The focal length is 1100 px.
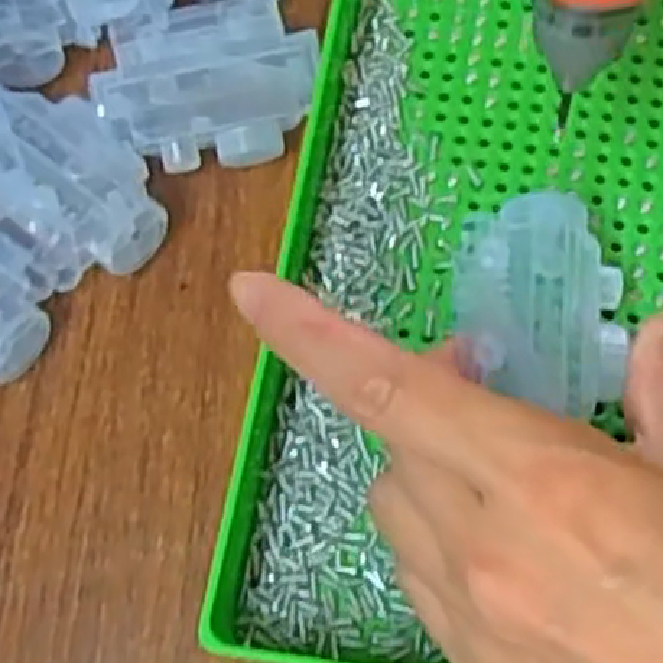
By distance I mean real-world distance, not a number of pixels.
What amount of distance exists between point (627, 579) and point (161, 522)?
0.473ft

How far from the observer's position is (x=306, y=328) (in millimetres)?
236

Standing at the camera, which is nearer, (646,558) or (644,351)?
(646,558)

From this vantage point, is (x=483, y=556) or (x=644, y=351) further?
(x=644, y=351)

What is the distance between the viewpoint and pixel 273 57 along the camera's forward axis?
1.082ft

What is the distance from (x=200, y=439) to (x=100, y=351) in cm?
4.1

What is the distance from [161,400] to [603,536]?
0.152 m

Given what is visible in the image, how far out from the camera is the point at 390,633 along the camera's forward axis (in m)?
0.283

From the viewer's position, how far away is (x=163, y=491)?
0.313 m

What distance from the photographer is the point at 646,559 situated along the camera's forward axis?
0.213 metres

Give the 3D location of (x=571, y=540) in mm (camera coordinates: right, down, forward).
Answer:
(48, 42, 216)

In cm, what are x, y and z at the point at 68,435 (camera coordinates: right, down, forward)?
(-7.7, 3.0, 32.0)

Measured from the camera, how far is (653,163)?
32.5 cm

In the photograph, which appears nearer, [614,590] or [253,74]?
[614,590]

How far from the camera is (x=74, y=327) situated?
1.085 feet

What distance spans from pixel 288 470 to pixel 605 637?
0.354 ft

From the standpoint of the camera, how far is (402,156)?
32.8 cm

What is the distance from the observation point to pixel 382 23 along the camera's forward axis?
34.4 cm

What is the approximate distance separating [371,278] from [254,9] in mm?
87

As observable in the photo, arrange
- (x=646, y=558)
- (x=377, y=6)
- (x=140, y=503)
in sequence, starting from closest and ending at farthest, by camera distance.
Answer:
(x=646, y=558) < (x=140, y=503) < (x=377, y=6)

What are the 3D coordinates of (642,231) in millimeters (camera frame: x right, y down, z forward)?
(90, -29, 318)

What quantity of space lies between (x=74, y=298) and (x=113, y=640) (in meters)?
0.102

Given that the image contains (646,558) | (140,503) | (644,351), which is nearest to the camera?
(646,558)
